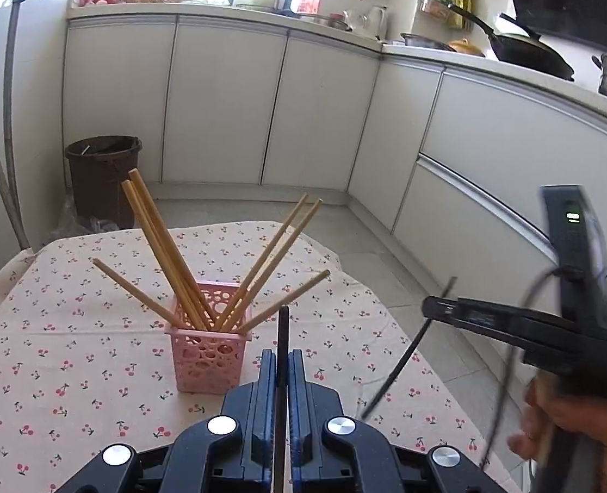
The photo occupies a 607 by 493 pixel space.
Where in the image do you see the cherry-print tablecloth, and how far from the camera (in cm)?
(67, 386), 27.3 cm

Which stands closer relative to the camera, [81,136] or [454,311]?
[454,311]

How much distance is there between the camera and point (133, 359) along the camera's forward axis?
0.335m

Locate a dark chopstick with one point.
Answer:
(282, 337)

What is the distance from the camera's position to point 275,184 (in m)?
1.396

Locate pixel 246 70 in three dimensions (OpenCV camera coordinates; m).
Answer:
(-0.198, -0.647, 1.090)

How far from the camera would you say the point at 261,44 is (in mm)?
1053

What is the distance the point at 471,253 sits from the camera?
870 mm

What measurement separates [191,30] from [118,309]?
101.4cm

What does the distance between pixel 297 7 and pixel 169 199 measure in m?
1.239

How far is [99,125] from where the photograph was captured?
99.5 centimetres

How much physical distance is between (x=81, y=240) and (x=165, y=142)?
73.9 centimetres

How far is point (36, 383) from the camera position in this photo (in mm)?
259

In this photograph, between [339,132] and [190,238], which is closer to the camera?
[190,238]

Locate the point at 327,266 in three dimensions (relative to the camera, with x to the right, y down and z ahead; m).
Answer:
(0.042, 0.034, 0.583)

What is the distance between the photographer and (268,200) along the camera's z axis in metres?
1.436

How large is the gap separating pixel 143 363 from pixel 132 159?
79.0cm

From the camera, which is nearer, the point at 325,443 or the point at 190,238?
the point at 325,443

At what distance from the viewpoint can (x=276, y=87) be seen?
116.4 centimetres
